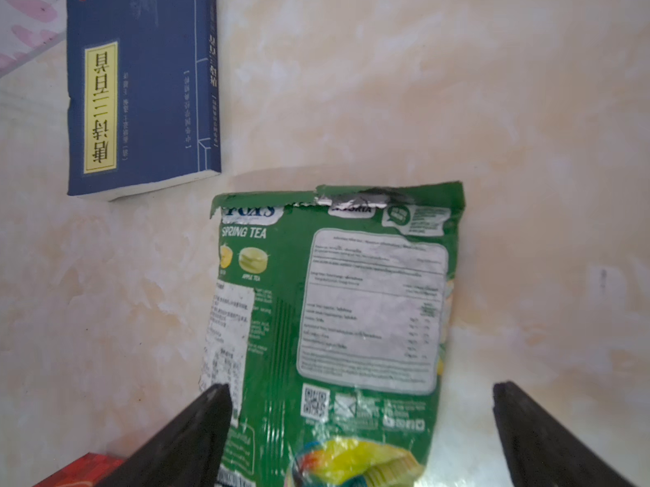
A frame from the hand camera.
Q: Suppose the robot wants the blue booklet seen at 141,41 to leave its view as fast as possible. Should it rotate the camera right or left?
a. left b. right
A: b
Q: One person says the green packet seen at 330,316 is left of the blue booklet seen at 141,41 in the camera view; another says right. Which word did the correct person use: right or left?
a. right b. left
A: a
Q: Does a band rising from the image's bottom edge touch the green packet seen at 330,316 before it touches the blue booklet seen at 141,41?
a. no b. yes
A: b
